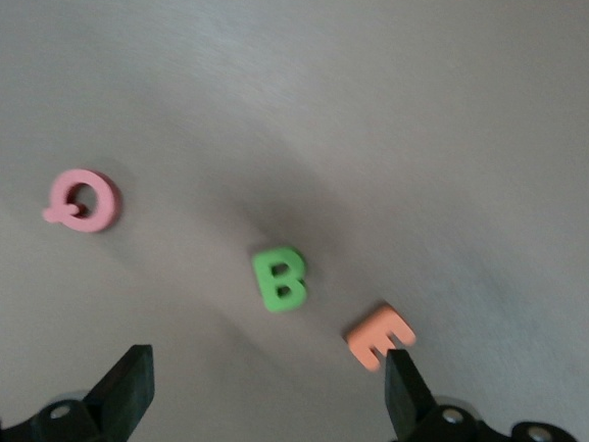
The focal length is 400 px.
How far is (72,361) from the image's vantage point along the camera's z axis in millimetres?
222

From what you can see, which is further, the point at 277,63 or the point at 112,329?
the point at 112,329

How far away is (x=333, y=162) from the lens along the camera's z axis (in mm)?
197

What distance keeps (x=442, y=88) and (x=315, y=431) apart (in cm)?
19.5

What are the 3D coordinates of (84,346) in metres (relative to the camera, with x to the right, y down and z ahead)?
(-0.118, 0.070, 0.220)

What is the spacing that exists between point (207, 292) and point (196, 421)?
0.255 ft

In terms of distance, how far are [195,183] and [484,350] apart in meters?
0.176

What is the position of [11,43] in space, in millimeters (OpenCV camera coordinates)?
(-140, -88, 193)

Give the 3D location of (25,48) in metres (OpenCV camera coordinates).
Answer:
(-0.133, -0.085, 0.194)

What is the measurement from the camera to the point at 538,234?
7.80 inches

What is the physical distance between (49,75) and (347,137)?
0.498 ft

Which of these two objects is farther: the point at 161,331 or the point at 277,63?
the point at 161,331

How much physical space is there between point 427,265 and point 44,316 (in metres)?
0.210

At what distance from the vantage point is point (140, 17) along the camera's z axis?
0.619 feet

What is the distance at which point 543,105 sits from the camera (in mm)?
187

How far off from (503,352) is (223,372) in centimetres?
15.2

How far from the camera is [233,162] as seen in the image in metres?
0.199

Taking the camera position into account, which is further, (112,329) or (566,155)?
(112,329)

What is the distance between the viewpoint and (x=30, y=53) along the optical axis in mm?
194

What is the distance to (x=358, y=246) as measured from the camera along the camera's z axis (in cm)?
20.3

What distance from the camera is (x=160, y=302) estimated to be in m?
0.214
